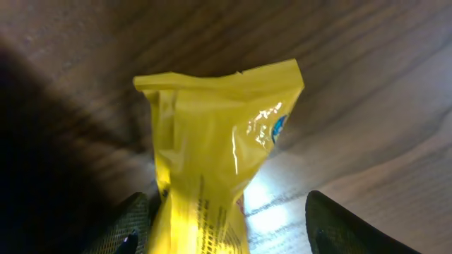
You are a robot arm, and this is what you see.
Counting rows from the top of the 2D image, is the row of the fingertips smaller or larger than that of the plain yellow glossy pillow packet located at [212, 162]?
Larger.

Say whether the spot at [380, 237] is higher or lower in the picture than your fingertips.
Lower.

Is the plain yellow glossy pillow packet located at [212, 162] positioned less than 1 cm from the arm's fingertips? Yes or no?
No.

